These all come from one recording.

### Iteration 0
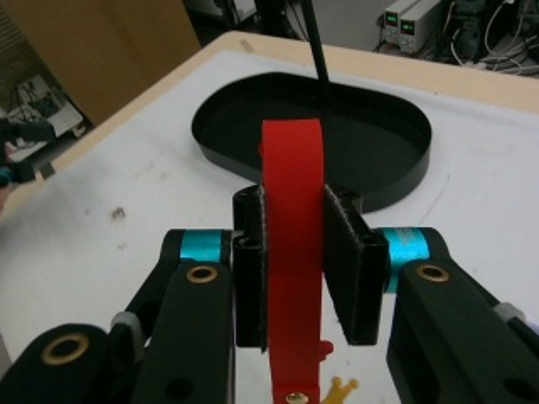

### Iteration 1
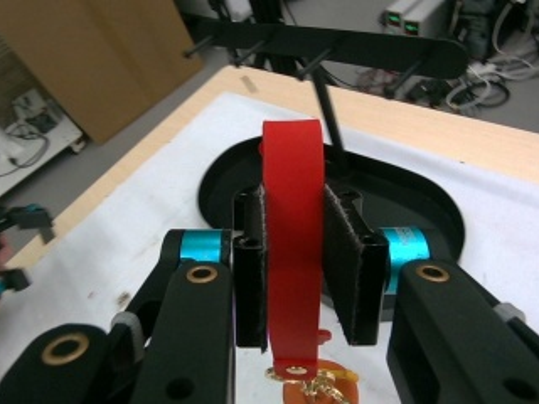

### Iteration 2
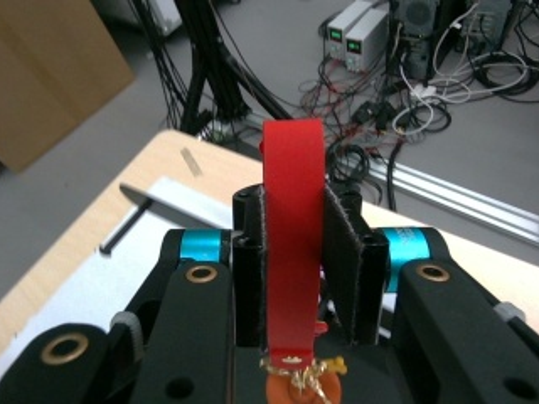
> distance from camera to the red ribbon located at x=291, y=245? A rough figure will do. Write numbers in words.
One hundred millimetres.
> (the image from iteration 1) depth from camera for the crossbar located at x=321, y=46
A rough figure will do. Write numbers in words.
Two hundred sixty-nine millimetres.
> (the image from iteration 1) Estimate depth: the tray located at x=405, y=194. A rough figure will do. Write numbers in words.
Three hundred seventy-seven millimetres.
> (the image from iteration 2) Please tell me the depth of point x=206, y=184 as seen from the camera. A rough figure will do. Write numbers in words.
Four hundred ninety-one millimetres.
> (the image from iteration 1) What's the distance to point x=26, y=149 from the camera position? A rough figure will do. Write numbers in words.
One thousand eight hundred thirteen millimetres.
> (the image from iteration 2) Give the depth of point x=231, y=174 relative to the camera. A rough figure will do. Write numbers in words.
Four hundred ninety millimetres.
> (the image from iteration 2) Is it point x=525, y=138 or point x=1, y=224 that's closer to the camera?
Point x=525, y=138.
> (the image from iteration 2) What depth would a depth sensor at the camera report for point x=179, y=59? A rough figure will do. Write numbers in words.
One thousand seven hundred fifty-seven millimetres.
